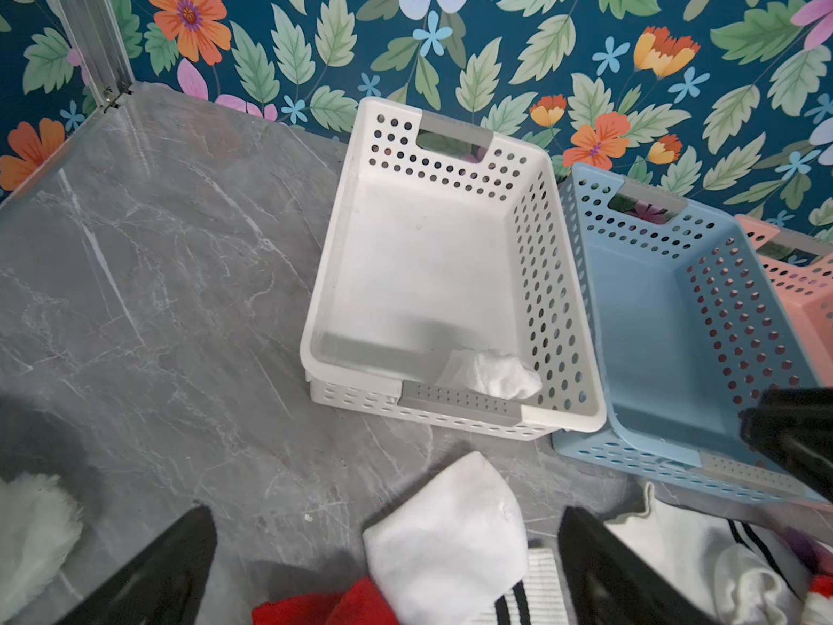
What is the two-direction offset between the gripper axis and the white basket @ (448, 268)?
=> 5.8 centimetres right; 3.7 centimetres down
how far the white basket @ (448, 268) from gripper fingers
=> approx. 31.0 centimetres
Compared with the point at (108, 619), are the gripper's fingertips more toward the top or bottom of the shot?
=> top
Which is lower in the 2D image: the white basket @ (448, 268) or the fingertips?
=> the fingertips
